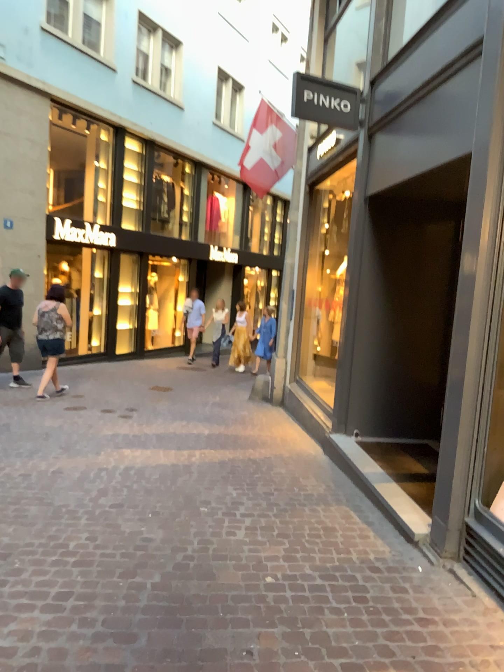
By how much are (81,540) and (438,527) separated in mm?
1988

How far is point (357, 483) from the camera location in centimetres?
438

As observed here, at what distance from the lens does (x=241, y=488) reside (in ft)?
13.6

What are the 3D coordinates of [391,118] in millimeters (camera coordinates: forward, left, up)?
(4508, -1124, 1688)

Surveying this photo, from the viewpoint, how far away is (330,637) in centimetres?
225

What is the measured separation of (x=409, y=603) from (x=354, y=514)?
1169 mm

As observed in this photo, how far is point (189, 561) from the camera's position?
9.47ft

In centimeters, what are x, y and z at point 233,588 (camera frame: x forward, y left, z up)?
(263, 8, -121)

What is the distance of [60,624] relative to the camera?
89.2 inches

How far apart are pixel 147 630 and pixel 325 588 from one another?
87cm

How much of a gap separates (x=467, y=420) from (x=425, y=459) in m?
1.70

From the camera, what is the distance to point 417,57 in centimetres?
396

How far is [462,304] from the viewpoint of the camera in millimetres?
2980

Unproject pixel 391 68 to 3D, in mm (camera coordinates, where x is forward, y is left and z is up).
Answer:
(4570, -1139, 2116)

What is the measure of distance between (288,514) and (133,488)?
3.77ft

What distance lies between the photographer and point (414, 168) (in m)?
4.01

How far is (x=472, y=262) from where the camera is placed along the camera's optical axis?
2.92 meters

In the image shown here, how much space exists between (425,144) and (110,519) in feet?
10.4
